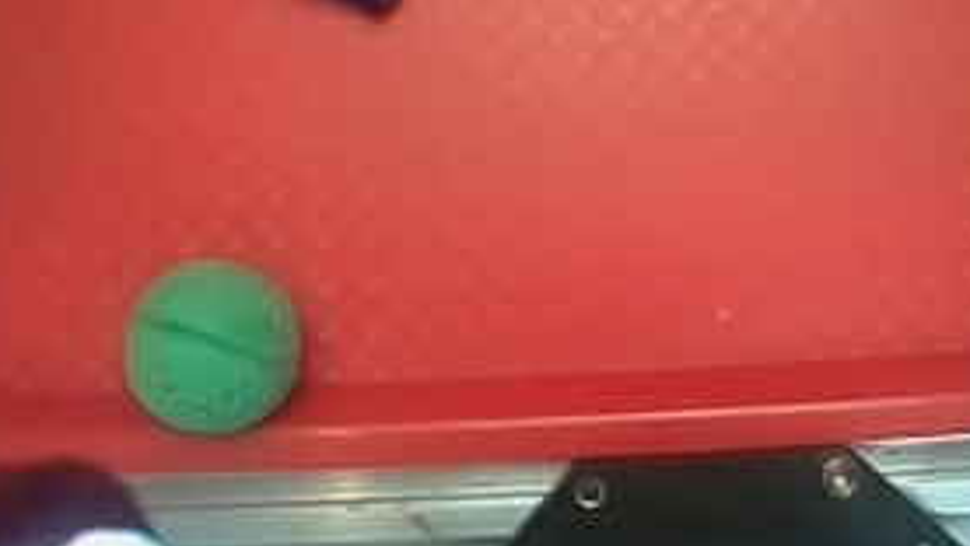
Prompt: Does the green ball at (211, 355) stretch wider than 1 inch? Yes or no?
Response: yes

